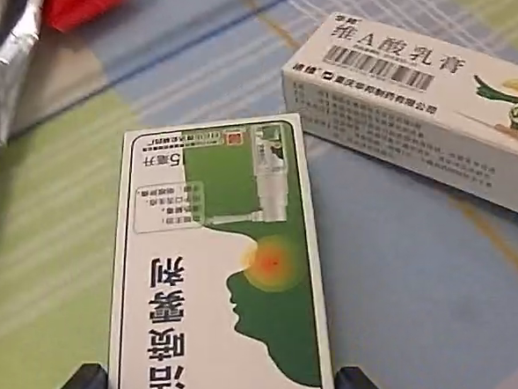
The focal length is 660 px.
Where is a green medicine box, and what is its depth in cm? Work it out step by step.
Location: (224, 304)
Opposite edges: (110, 331), (325, 313)
Size in the image = sqrt((325 - 110)**2 + (331 - 313)**2) = 216 px
Real size ~ 5.3 cm
Distance = focal length * real size / size in the image = 660 * 5.3 / 216 = 16.2 cm
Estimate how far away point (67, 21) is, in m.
0.251
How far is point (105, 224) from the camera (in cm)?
21.8
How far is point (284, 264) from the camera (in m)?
0.165
